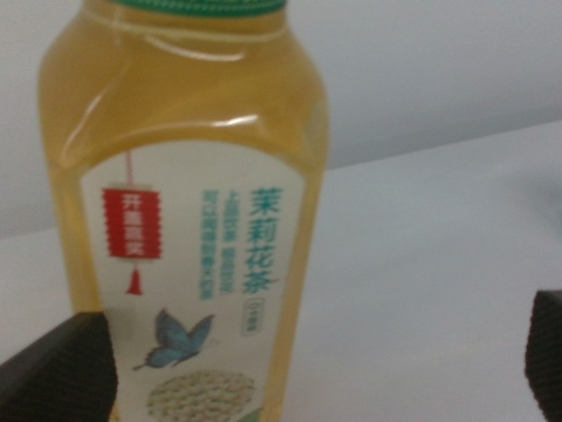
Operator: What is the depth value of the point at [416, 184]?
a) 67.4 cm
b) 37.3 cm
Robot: b
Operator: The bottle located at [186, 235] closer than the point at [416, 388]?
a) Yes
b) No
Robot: a
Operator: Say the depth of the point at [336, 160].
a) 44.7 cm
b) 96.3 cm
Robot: a
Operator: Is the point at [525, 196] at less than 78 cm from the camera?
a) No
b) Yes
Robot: b
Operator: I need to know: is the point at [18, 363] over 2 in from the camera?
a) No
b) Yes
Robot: b
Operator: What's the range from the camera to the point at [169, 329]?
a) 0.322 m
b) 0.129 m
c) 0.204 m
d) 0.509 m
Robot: b
